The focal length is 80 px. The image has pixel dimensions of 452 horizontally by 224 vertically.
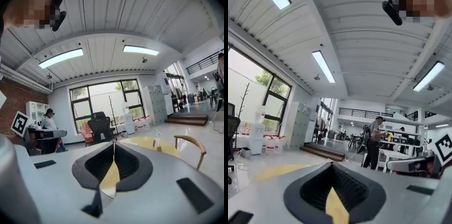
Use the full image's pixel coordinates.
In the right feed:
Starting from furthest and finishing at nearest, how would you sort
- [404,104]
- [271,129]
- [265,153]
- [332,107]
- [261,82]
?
[332,107] → [404,104] → [271,129] → [261,82] → [265,153]

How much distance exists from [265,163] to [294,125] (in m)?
1.671

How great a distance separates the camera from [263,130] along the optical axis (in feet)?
5.504

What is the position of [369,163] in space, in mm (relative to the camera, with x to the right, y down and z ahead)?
(912, 1521, 2229)

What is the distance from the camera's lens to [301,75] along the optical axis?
308.6cm

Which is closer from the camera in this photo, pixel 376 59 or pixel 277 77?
pixel 376 59

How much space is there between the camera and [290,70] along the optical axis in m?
2.748

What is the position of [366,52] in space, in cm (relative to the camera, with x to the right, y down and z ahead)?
(64.9, -140.6, 177.8)

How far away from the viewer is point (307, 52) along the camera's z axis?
1968mm

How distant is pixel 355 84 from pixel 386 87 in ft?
3.867

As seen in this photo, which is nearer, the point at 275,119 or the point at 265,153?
the point at 265,153

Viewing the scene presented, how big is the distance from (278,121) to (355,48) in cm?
349.2

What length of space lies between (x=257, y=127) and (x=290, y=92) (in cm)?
209.0

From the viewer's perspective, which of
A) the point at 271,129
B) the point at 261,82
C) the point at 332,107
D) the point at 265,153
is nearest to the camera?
the point at 265,153

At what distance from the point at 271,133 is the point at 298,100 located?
1.793m

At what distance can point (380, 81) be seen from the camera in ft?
9.079

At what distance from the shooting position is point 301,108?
3.108m

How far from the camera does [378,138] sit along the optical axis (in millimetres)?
2206

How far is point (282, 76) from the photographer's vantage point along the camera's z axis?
2640 mm

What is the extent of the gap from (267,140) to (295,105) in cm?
160.8

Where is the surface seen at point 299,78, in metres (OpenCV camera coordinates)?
(-1.697, -1.471, 3.259)

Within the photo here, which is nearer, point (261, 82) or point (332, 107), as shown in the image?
point (261, 82)

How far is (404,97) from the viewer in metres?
3.251
